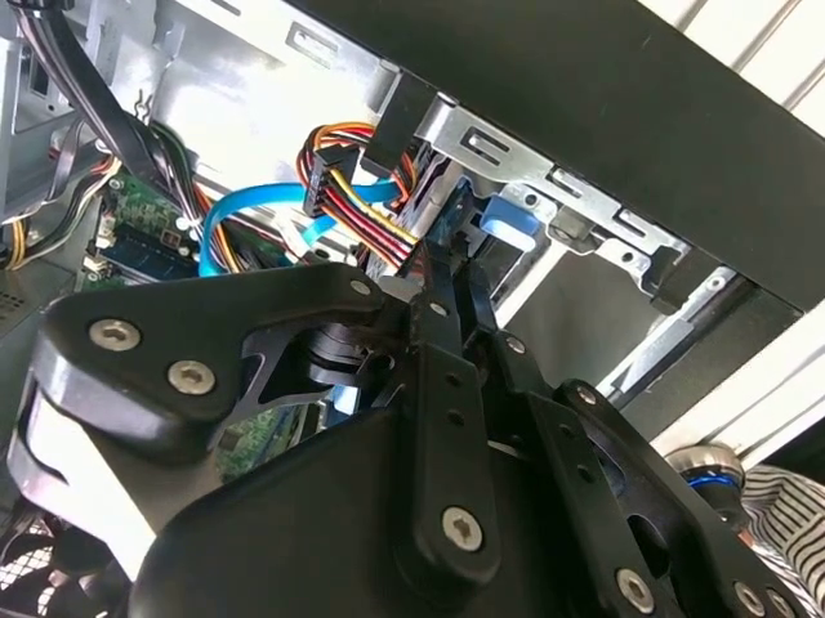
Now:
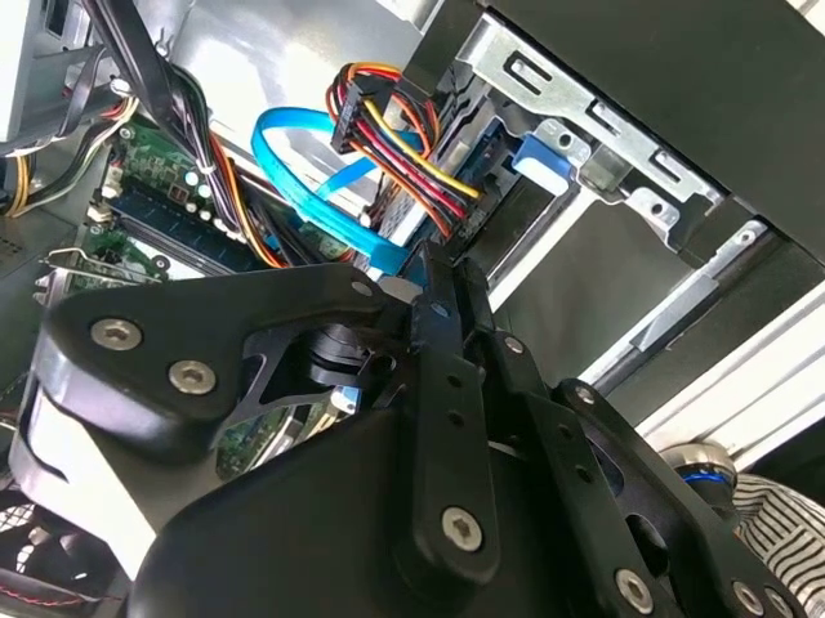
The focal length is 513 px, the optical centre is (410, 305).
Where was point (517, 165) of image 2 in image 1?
[484, 224]
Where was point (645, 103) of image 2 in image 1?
[602, 170]
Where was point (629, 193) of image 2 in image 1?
[601, 240]
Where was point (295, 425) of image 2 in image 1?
hidden
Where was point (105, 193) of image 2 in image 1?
[99, 244]
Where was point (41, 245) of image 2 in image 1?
[42, 295]
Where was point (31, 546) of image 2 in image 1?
[52, 588]
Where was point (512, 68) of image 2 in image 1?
[470, 142]
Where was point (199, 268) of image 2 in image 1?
hidden
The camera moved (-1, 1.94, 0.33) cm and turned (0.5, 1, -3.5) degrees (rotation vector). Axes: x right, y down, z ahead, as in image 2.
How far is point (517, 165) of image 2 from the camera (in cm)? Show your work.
Match in image 1: (484, 224)
Lens distortion: small
With the camera's turn undone = (484, 224) rotated by (-0.5, -1, 3.5) degrees = (479, 233)
Disparity in y = 233 - 165 = 68 px
Pixels from centre = 233 - 305 = -72 px
Depth = (focal length * move down - pixels from centre * move ahead) / disparity = (513 * 1.94 - (-72) * 0.33) / 68 = (995.22 - (-23.76)) / 68 = 1018.98 / 68 = 15.0 cm
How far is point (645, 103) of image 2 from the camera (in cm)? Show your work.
Match in image 1: (602, 170)
Lens distortion: small
With the camera's turn undone = (602, 170) rotated by (-0.5, -1, 3.5) degrees = (599, 187)
Disparity in y = 187 - 103 = 84 px
Pixels from centre = 187 - 305 = -118 px
Depth = (focal length * move down - pixels from centre * move ahead) / disparity = (513 * 1.94 - (-118) * 0.33) / 84 = (995.22 - (-38.94)) / 84 = 1034.16 / 84 = 12.3 cm
